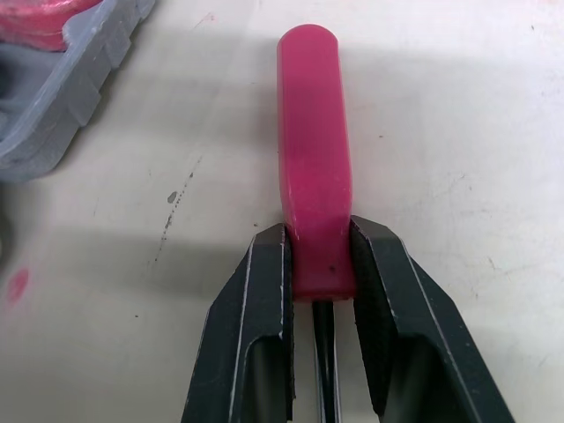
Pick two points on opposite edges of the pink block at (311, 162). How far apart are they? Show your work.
Real size ~ 1.9 cm
Edge pixels: (279, 164), (349, 160)
Apparent size = sqrt((349 - 279)**2 + (164 - 160)**2) = 70 px
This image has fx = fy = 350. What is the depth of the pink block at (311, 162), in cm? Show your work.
Distance = focal length * real size / apparent size = 350 * 1.9 / 70 = 9.5 cm
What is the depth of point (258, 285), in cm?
6.7
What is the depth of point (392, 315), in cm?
6.0
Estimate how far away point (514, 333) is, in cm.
9.5
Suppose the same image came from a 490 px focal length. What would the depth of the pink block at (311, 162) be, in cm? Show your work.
Distance = focal length * real size / apparent size = 490 * 1.9 / 70 = 13.3 cm
